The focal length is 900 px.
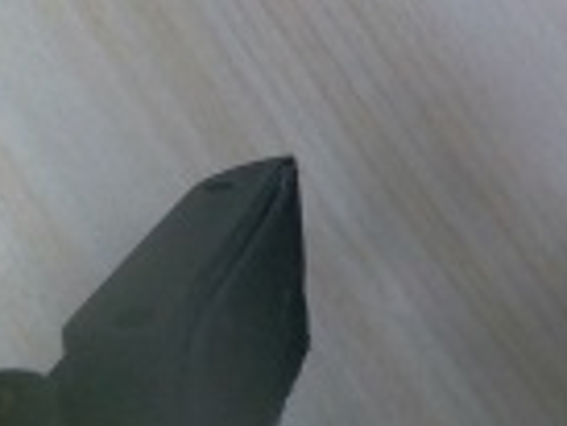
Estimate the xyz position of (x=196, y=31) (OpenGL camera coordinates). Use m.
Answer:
(-0.011, 0.024, -0.124)

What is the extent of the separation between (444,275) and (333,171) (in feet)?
0.067

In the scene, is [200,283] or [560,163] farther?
[560,163]

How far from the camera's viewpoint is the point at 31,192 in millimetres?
133

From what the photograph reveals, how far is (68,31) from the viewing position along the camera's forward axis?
0.129 meters

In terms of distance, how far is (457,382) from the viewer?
12.2cm

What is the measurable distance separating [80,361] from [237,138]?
58mm

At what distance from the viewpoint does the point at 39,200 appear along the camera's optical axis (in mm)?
133

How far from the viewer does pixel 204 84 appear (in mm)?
125

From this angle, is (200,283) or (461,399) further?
(461,399)

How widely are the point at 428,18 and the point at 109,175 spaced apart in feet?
0.157

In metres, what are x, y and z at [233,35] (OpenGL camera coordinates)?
(-0.006, 0.024, -0.123)

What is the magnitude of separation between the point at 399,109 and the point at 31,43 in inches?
1.97

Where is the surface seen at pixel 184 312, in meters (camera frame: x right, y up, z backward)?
(-0.007, -0.008, -0.074)

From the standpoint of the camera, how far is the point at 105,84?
0.128m

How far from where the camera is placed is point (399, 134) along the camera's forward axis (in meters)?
0.119

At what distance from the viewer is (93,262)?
132mm

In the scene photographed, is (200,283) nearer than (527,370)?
Yes

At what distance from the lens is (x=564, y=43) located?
0.112 meters

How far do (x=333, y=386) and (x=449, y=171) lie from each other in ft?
0.109
